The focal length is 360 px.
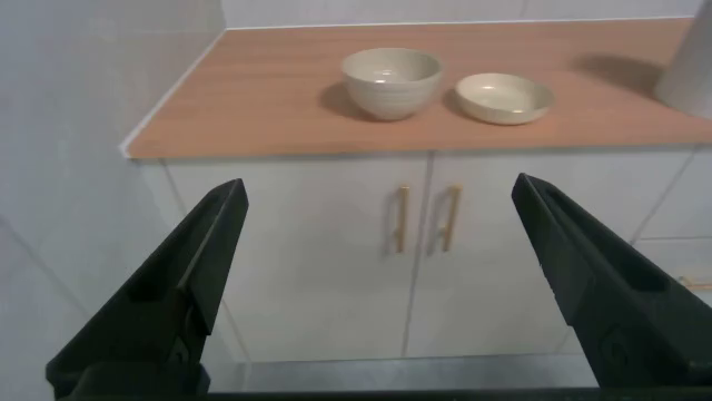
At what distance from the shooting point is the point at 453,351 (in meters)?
0.933

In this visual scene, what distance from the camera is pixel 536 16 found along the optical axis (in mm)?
941

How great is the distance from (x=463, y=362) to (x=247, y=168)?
83.4cm

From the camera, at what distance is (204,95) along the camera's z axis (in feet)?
2.011

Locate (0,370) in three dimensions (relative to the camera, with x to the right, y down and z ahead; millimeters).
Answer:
(-323, 148, 326)

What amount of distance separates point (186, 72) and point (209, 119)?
0.187 metres

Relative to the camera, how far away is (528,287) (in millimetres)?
751

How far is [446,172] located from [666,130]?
0.314 meters

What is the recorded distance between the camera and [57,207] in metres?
0.383

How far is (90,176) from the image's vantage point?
430 millimetres

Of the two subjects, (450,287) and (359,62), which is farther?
(450,287)

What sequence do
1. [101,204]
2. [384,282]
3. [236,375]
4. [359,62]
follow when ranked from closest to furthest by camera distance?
[101,204]
[359,62]
[384,282]
[236,375]

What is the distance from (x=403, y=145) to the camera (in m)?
0.502

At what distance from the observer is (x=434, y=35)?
85.9 cm

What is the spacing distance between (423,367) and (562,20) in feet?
3.295

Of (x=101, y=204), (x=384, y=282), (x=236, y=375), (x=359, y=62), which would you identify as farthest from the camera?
(x=236, y=375)

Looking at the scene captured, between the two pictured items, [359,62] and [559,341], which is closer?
[359,62]

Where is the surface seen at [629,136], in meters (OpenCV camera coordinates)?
(0.381, -0.098, 0.507)

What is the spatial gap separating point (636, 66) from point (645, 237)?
1.091 feet

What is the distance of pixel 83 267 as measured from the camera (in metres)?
0.418

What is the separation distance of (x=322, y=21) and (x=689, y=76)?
754 millimetres

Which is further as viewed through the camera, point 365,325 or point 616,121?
point 365,325

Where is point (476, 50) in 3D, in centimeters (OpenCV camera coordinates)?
(25.7, -33.5, 78.0)
